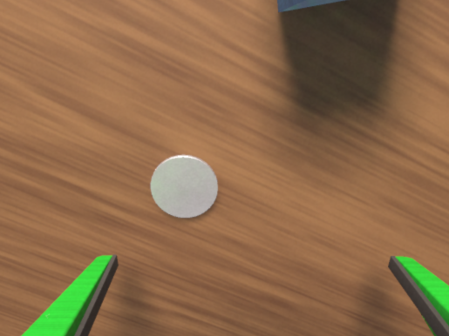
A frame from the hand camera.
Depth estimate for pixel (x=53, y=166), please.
115 mm
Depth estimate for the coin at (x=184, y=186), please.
117 mm
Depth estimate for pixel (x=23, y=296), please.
134 mm
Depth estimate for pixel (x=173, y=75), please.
106 mm
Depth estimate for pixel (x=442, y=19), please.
103 mm
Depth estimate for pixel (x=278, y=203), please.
123 mm
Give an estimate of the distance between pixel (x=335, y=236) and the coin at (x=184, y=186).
61 mm
